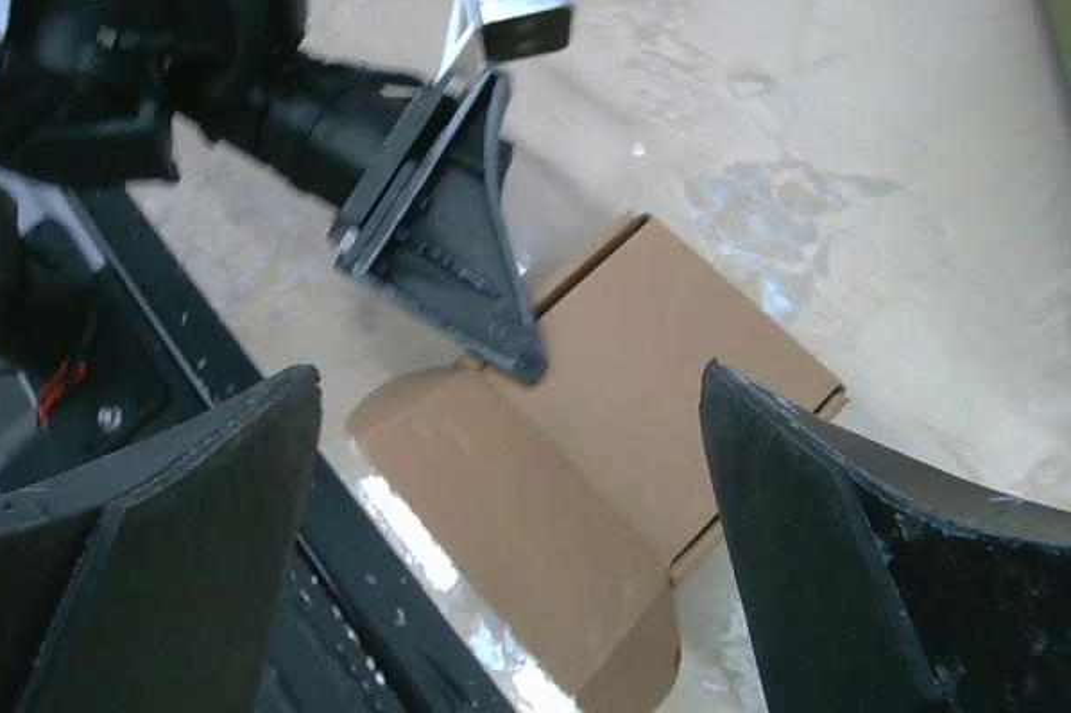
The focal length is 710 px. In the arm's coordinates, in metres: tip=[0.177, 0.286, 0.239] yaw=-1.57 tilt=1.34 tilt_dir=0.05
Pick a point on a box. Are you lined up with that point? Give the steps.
Box: pixel (563, 489)
Spot straight below the gripper: (576, 487)
Offset right in the image ≈ -0.004 m
Offset up in the image ≈ -0.001 m
Image right, in the arm's axes = (cos(yaw), sin(yaw)) = (cos(-1.57), sin(-1.57)) = (0.001, -1.000)
Image up, in the arm's axes = (-sin(yaw), cos(yaw)) = (1.000, 0.001)
Move = offset right · image right + offset up · image up = -0.004 · (0.001, -1.000) + (-0.001) · (1.000, 0.001) = (-0.001, 0.004) m
Target = tip + move = (0.177, 0.286) + (-0.001, 0.004) = (0.176, 0.290) m
Length of the move = √((-0.001)² + 0.004²) = 0.004 m
Lined up (within 0.02 m)? 0.004 < 0.02, so yes
